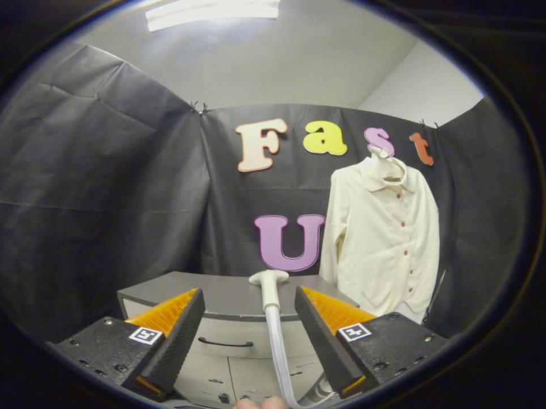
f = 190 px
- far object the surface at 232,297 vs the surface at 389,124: The surface at 389,124
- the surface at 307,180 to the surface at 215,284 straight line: 65 cm
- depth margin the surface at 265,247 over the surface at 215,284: 38 cm
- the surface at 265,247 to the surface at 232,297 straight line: 47 cm
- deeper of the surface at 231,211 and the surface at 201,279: The surface at 231,211
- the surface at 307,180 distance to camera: 86 cm
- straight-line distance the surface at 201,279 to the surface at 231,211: 42 cm
